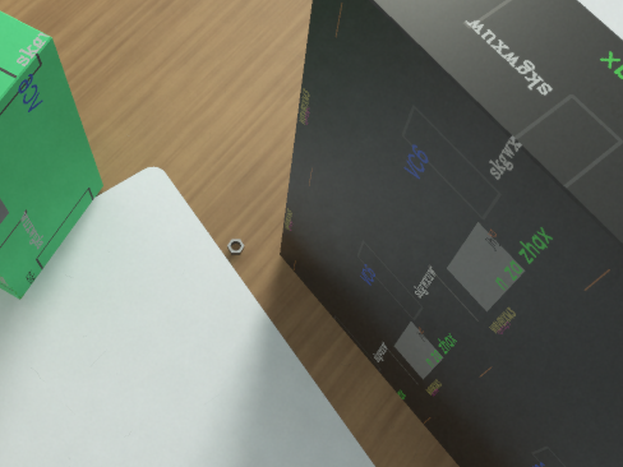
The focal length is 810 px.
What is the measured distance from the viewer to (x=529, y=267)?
28.9 cm

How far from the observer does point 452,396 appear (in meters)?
0.430

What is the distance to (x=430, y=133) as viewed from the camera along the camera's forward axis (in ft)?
0.944

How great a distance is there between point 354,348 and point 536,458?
0.506ft

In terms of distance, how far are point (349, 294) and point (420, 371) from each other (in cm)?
5.9

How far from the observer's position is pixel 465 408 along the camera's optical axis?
0.426m

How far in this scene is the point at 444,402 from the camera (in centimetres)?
44.6

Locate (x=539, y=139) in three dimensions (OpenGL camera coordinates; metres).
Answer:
(0.069, 0.029, -0.252)

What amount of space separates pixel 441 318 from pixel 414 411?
0.139 metres

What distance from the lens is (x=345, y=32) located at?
293mm

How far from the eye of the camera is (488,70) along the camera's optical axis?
0.853ft

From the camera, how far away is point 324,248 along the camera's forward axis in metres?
0.454

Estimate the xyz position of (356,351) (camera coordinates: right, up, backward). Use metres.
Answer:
(0.029, -0.075, -0.516)

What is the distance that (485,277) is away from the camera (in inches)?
12.59

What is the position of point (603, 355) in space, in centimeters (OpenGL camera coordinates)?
(10.0, -4.2, -28.4)
